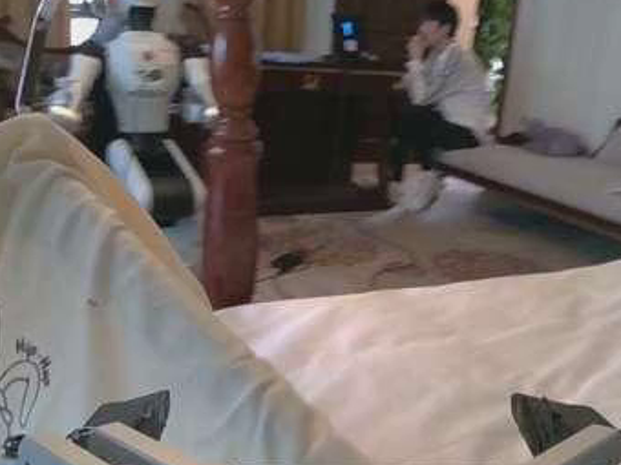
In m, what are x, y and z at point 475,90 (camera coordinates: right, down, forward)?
(0.911, -0.786, 3.951)

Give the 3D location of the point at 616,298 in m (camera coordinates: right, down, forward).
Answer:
(0.514, 0.111, 1.197)

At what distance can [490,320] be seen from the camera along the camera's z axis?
105.4 centimetres

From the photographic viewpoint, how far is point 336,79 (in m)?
3.658

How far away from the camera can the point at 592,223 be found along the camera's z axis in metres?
3.266

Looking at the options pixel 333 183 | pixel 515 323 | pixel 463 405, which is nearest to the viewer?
pixel 463 405

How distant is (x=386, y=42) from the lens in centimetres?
504.2

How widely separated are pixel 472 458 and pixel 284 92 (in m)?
3.102

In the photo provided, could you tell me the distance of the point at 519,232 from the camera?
150.77 inches

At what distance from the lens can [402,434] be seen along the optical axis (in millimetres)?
745

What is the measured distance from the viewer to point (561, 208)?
3.425 metres

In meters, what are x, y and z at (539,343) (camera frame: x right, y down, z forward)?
(0.320, 0.156, 0.994)

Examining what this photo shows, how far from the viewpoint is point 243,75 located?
1.082m

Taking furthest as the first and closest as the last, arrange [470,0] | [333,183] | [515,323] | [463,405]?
[470,0] → [333,183] → [515,323] → [463,405]

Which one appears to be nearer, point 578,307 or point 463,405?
point 463,405

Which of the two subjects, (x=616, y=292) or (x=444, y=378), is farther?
(x=616, y=292)

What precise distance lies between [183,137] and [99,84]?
15.49 inches

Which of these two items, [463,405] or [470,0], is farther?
[470,0]

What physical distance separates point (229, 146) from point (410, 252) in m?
2.345

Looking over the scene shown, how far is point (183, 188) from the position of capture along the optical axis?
2553 mm

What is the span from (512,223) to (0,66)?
2.837 metres

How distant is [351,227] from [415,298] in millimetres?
2581

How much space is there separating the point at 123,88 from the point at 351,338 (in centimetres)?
199.3
